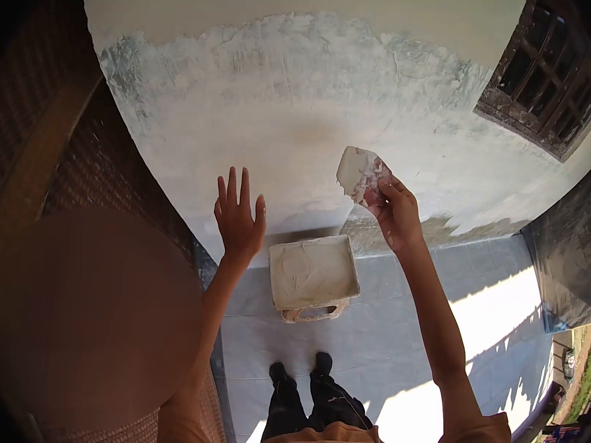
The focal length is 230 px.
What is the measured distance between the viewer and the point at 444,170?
69.4 centimetres

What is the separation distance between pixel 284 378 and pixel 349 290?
695mm

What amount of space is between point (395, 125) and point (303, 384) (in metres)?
1.306

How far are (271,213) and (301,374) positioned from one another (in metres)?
0.960

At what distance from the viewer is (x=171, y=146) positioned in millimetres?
508

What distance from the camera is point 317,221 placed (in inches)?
38.91

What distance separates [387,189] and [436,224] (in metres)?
1.046

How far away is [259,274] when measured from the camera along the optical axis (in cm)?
135.5

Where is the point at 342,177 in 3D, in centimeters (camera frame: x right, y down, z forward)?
(7.1, -6.6, 33.0)

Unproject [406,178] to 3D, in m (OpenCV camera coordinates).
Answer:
(0.400, -0.158, 0.744)

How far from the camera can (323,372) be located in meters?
1.062

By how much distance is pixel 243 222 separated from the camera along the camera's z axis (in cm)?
39.7

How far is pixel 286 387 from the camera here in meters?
1.027

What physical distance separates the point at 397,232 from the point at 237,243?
0.879 ft

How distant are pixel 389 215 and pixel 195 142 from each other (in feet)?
1.574

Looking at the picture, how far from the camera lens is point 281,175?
0.684 m

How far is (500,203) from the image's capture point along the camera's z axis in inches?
35.74

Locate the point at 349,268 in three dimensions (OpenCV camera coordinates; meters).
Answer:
(0.233, 0.201, 0.946)
